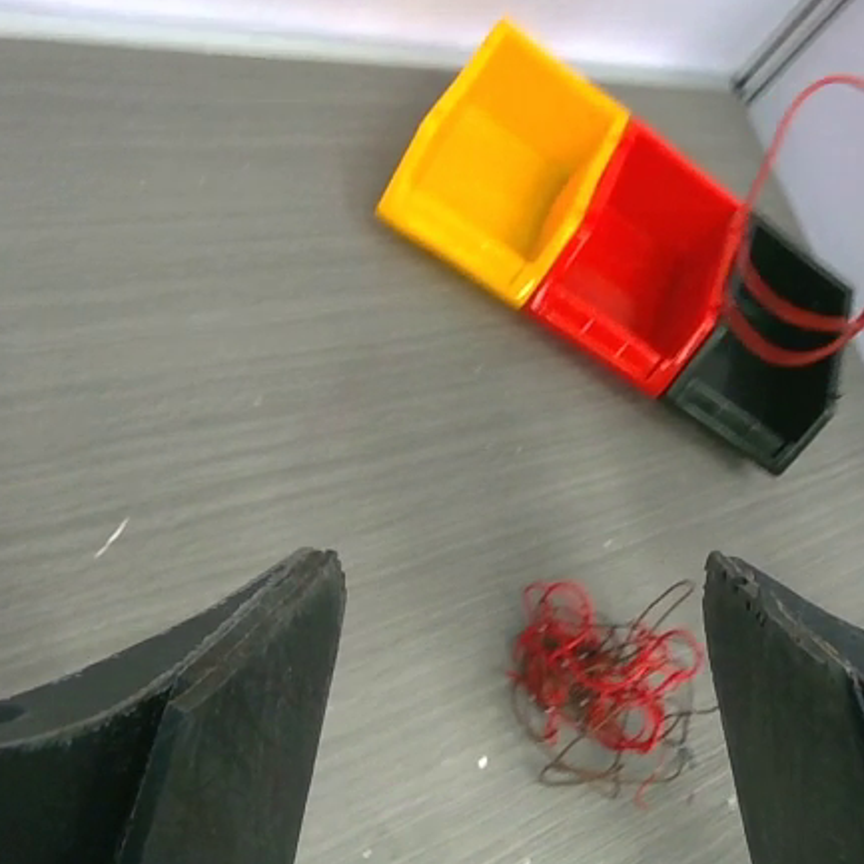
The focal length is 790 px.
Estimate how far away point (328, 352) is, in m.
0.503
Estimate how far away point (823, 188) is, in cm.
82.9
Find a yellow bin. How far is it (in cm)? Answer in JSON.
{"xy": [489, 188], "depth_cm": 61.9}
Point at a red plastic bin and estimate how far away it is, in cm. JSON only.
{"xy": [631, 292], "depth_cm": 65.3}
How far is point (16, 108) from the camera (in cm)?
46.2
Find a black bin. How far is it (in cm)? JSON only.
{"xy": [739, 382], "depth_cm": 67.0}
